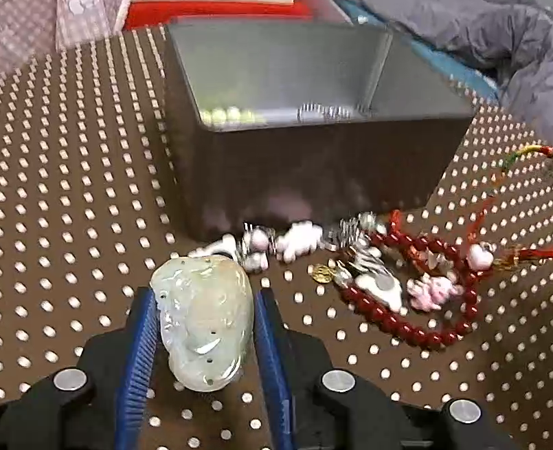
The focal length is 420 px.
**Question:** How far off is the grey quilt located at x=526, y=47 from whoever took this picture?
**Answer:** 89.5 centimeters

**Question:** how much behind the pale green carved jade pendant located at x=203, y=329 is the point at x=302, y=313
**Answer:** 6.7 centimeters

**Question:** What's the additional depth of the point at x=529, y=406 compared with the point at x=209, y=309?
**Answer:** 5.2 centimeters

**Question:** depth of the point at x=406, y=31
**Answer:** 112.2 centimeters

**Question:** How far is the point at x=445, y=204 from where the picture was taken?
**Answer:** 24.7 centimeters

